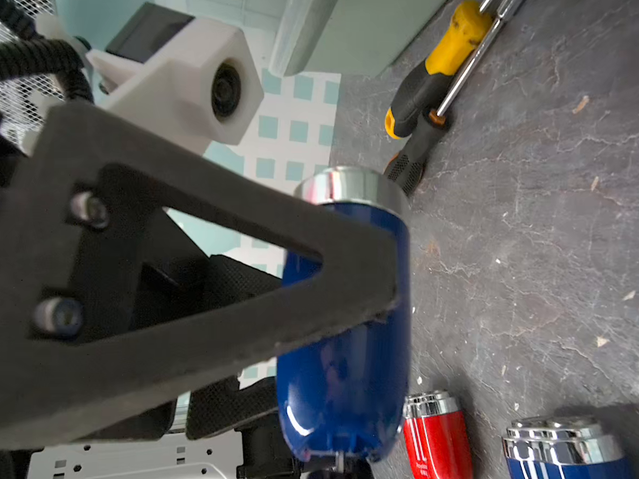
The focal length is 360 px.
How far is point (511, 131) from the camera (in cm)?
22.9
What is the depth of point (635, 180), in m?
0.163
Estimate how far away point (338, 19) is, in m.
0.282
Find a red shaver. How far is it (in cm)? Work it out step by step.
Location: (434, 417)
Endpoints: (407, 451), (467, 439)
Apparent size = √((467 − 407)² + (451 − 439)²) = 61 px
True size ≈ 4.5 cm
Depth = focal length × true size ÷ apparent size = 360 × 4.5 ÷ 61 = 26.6 cm
